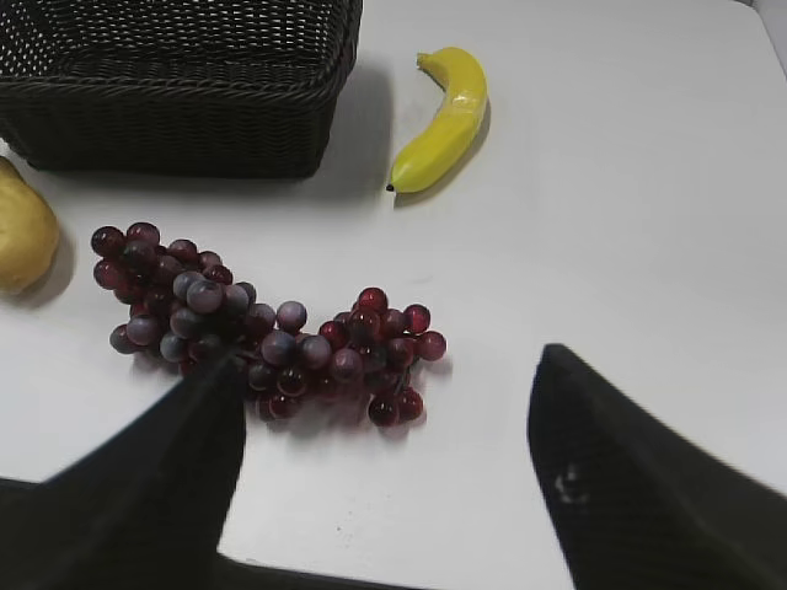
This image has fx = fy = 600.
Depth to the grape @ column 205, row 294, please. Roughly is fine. 32 cm
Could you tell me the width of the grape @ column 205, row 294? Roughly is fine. 2 cm
